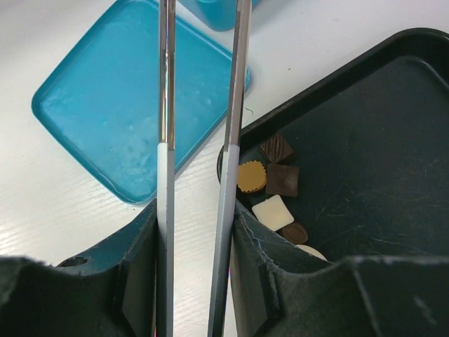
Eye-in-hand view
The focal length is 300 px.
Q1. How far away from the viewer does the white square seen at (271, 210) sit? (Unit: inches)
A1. About 10.4 inches.

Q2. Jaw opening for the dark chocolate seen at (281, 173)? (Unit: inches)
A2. About 1.0 inches.

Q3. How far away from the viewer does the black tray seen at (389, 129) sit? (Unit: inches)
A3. About 10.9 inches.

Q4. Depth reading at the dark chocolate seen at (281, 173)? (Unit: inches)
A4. About 10.6 inches.

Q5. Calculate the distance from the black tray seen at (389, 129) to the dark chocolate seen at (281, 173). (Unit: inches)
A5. About 4.3 inches.

